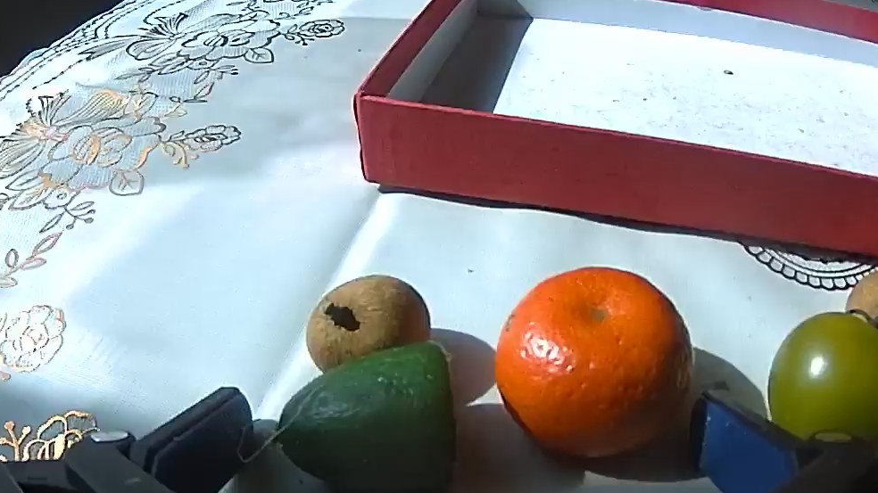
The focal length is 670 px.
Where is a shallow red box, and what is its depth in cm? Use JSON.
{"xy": [650, 56], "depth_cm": 31.9}
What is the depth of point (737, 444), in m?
0.110
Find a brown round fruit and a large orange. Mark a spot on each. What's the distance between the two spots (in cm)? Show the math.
Brown round fruit: at (373, 313), depth ≈ 15.2 cm
Large orange: at (591, 354), depth ≈ 13.3 cm
Gap in the image plane ≈ 4.7 cm
Depth gap = 15.2 − 13.3 = 1.9 cm
Distance = √(gap in the image plane² + depth gap²) = √(4.7² + 1.9²) = 5.1 cm
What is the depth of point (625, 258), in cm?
20.3
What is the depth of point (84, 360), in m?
0.164
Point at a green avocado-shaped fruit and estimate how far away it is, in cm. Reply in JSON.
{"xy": [373, 426], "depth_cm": 12.6}
